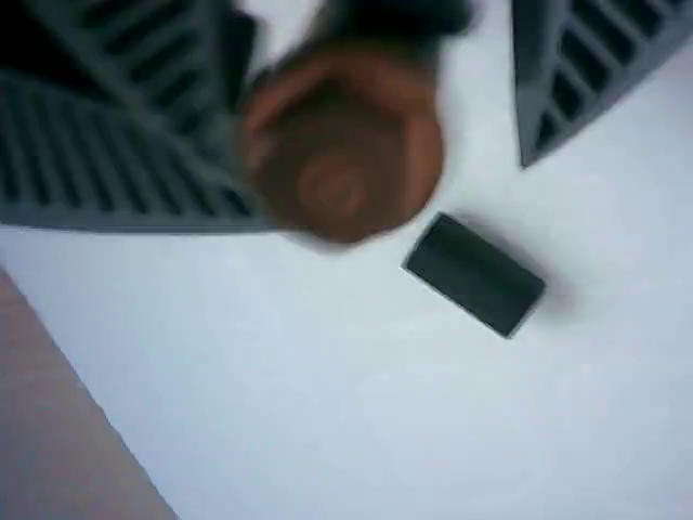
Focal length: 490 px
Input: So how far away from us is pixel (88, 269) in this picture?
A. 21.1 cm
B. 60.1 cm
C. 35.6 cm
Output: A
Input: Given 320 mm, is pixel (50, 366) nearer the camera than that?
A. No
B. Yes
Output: B
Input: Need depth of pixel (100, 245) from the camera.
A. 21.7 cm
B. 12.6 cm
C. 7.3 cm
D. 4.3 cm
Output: A
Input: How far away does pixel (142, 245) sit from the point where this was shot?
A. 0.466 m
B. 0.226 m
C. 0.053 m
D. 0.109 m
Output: B
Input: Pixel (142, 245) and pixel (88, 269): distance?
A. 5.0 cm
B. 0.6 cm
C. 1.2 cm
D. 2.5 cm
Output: D
